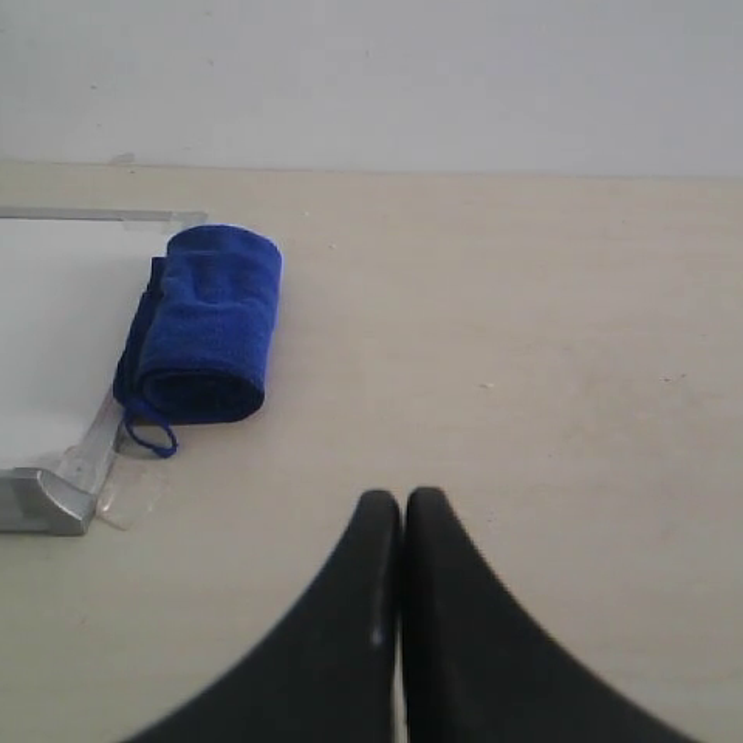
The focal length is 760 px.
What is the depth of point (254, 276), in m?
0.46
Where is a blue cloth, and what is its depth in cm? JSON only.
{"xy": [203, 325], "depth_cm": 40.2}
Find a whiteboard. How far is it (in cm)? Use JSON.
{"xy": [10, 325], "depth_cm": 46.7}
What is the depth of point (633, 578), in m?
0.33
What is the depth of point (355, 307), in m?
0.50
